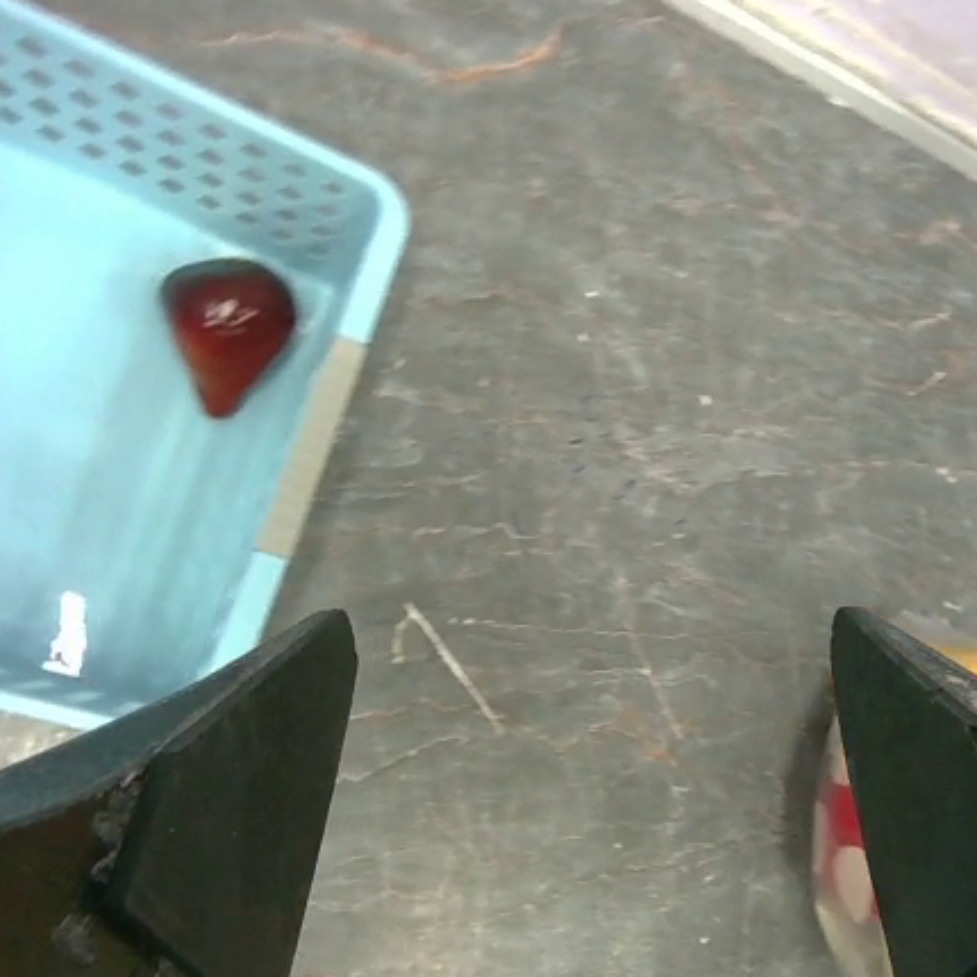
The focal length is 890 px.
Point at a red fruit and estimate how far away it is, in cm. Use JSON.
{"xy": [232, 312], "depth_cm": 33.0}
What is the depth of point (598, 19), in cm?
47.9
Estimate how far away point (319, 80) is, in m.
0.41
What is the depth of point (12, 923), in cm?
6.3
